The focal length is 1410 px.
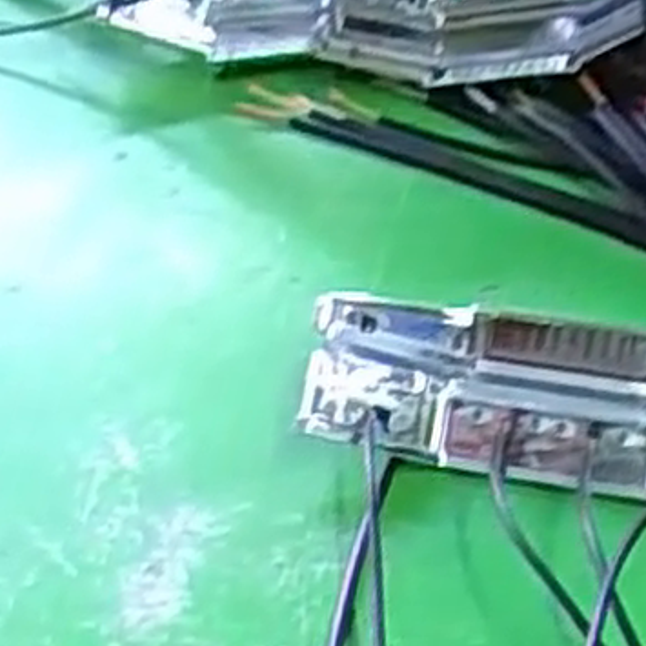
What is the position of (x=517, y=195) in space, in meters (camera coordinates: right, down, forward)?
(0.050, -0.032, 0.370)

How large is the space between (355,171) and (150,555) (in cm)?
14.5

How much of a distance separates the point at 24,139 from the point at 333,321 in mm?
145

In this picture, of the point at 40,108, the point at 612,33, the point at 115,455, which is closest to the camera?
the point at 115,455

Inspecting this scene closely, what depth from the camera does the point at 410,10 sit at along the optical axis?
399mm

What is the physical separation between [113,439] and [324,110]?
0.440ft

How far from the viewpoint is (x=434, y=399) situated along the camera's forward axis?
288mm

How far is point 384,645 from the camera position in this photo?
0.829 feet

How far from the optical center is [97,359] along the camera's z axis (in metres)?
0.321

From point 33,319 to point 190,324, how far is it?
0.039 meters

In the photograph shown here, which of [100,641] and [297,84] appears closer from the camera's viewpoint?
[100,641]

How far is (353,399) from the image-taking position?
0.929 ft

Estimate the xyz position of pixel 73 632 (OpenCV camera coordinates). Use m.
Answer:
(-0.047, 0.058, 0.258)

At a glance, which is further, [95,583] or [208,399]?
[208,399]

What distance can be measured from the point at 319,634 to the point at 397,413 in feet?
0.168

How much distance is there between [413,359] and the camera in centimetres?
29.4

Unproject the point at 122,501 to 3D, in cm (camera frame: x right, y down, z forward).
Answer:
(-4.1, 3.6, 28.4)

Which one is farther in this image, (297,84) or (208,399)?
(297,84)

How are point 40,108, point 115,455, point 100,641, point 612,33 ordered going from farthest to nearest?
point 40,108
point 612,33
point 115,455
point 100,641

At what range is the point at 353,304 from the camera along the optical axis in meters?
0.299

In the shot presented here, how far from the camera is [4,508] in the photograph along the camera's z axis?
28.7cm

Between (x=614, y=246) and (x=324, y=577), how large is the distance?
0.416 ft

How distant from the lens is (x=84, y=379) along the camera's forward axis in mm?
317
